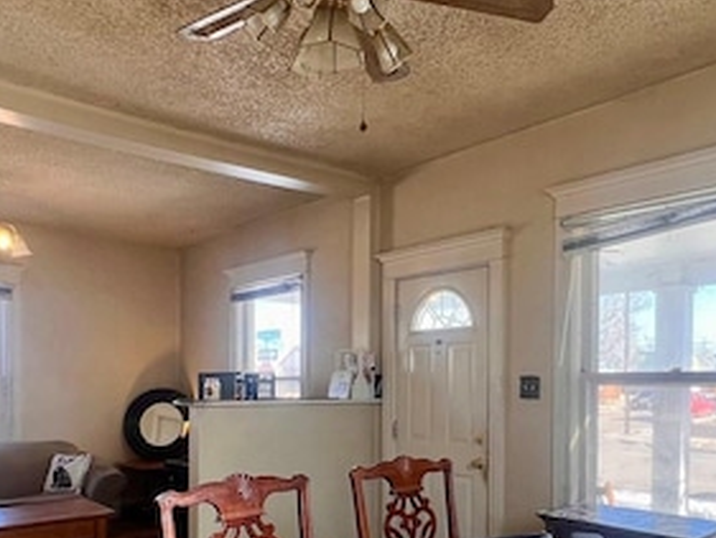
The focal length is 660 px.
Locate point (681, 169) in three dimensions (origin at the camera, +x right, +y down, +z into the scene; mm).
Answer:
(1458, -422, 2951)

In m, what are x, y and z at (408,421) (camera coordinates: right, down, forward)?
(0.35, 1.02, 4.21)

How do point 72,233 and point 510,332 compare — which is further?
point 72,233

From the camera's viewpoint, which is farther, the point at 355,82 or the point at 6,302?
the point at 6,302

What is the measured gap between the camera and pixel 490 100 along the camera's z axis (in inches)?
136

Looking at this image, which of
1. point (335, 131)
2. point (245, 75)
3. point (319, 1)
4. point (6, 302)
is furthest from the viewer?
point (6, 302)

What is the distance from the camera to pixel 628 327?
3112 mm

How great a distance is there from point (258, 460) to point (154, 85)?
2007 mm

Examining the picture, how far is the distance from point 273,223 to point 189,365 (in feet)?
6.50

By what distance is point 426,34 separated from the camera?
2.85m

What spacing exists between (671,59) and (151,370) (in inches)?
214

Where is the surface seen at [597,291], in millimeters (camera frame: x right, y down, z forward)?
(1232, 134, 3290)

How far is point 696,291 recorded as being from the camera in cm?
285

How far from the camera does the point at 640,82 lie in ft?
10.4

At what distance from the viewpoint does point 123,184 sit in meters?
5.01

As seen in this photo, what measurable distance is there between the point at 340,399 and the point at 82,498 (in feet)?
7.43

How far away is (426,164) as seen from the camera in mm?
4396

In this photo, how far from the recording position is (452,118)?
3.69 m

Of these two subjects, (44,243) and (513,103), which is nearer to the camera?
(513,103)

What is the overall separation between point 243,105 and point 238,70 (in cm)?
41

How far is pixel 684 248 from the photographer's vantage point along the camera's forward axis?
292cm

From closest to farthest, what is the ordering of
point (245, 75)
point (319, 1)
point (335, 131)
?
point (319, 1) < point (245, 75) < point (335, 131)

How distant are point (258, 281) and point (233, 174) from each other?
5.47ft
